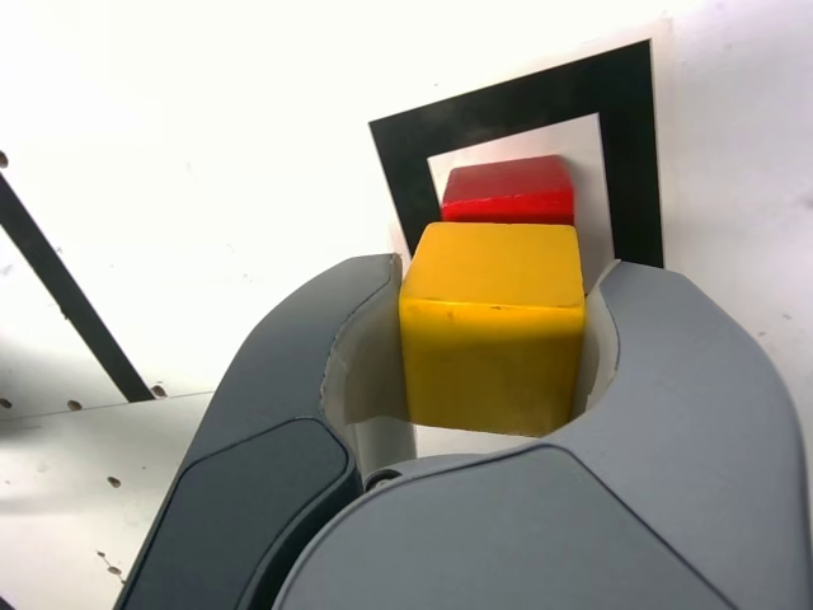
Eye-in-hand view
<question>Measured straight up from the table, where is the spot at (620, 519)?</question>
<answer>About 0.151 m</answer>
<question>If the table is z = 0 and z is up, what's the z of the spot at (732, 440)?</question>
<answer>About 0.138 m</answer>
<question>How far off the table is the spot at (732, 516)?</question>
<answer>About 0.149 m</answer>
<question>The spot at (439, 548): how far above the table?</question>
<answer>About 0.156 m</answer>
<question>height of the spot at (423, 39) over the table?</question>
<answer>About 0.000 m</answer>
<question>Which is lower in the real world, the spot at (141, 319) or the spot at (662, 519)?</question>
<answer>The spot at (141, 319)</answer>
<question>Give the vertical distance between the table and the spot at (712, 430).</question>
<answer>About 0.137 m</answer>
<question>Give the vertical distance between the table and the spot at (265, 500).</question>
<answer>About 0.150 m</answer>
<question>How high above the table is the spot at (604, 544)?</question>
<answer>About 0.154 m</answer>
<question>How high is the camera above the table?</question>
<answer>About 0.189 m</answer>
